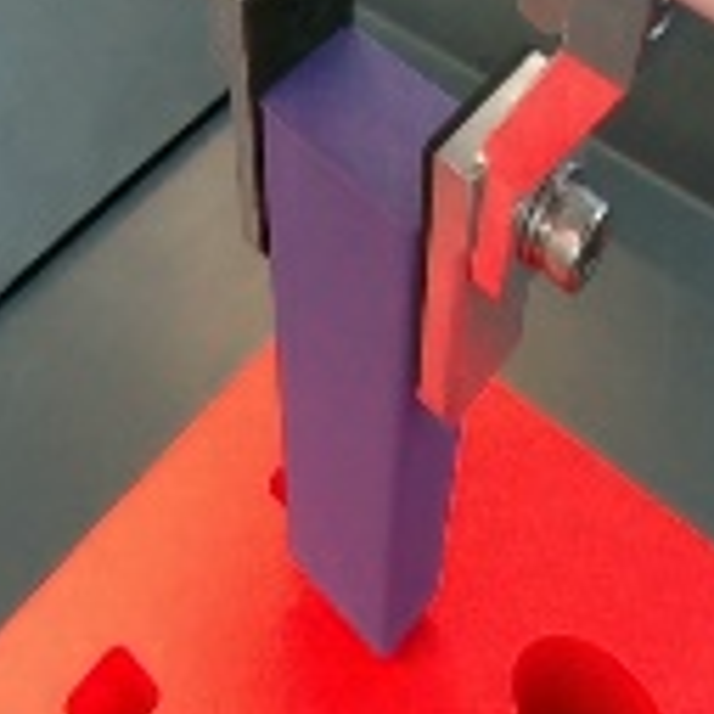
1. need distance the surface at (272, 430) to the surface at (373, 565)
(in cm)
7.0
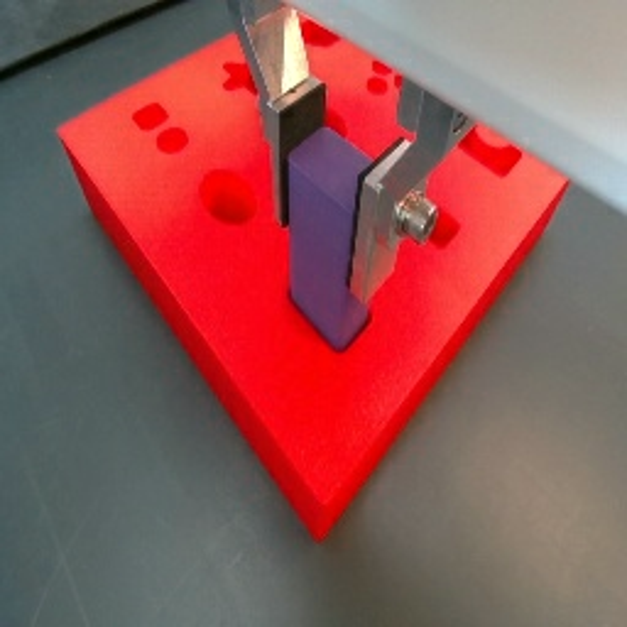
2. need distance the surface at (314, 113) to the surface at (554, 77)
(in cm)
9.0
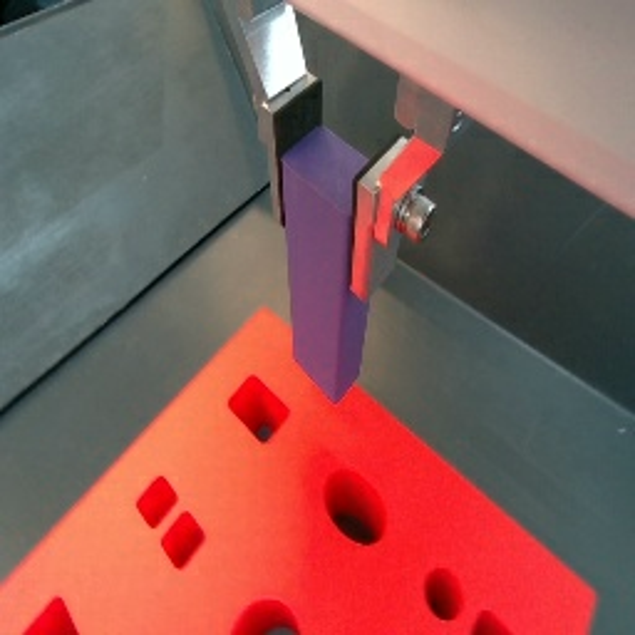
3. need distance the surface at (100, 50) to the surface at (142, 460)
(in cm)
31.4
